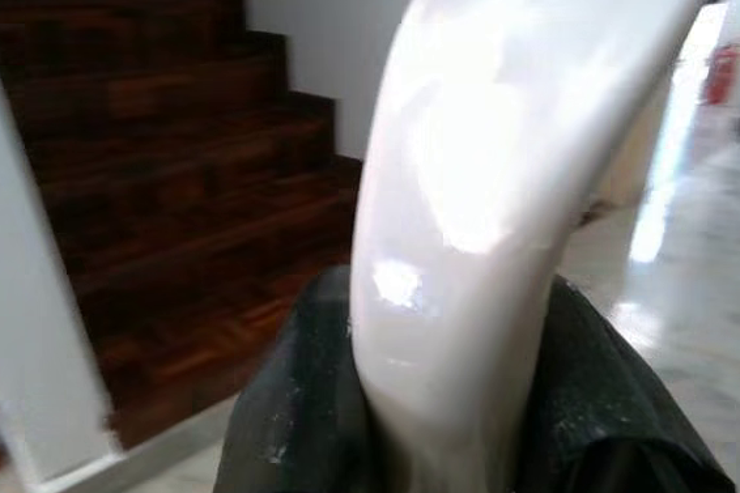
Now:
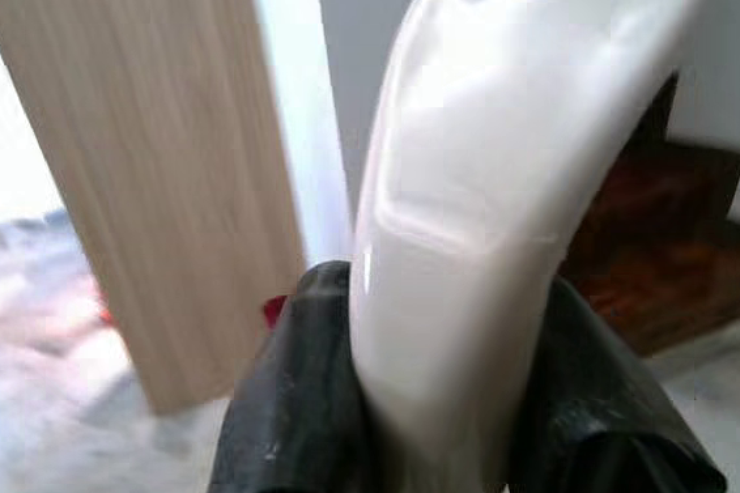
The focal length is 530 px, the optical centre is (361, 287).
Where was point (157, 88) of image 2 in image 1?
out of view
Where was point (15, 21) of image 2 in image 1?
out of view
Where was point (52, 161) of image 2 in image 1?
out of view
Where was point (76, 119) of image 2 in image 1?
out of view
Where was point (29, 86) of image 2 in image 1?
out of view
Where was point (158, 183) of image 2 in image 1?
out of view
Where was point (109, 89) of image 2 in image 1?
out of view
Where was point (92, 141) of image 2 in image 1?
out of view
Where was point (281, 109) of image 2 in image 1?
out of view
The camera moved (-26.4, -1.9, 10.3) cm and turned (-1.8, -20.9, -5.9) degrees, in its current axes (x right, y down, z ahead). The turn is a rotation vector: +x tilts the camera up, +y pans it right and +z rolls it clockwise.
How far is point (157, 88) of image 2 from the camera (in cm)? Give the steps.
Match in image 1: out of view, so can't triangulate
Depth ≈ 98.6 cm
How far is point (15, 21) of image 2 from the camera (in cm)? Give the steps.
Match in image 1: out of view, so can't triangulate
Depth ≈ 89.1 cm
